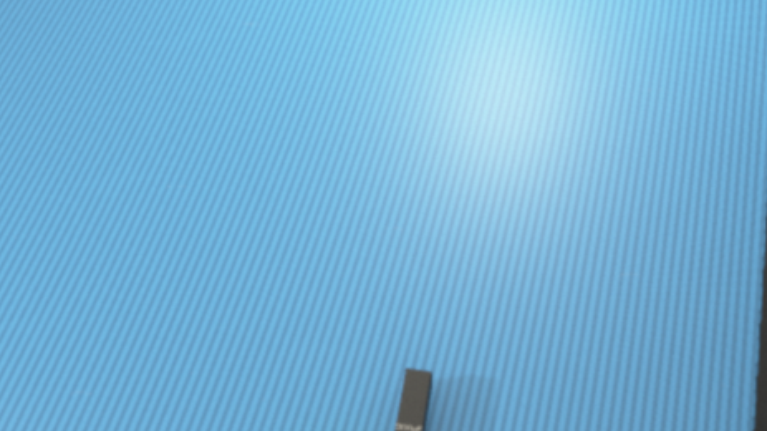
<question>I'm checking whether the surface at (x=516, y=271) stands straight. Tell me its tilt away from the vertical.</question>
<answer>~90°</answer>
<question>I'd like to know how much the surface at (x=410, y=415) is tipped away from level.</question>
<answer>~0°</answer>
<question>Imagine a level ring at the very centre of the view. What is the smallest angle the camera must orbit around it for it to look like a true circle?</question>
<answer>~33°</answer>
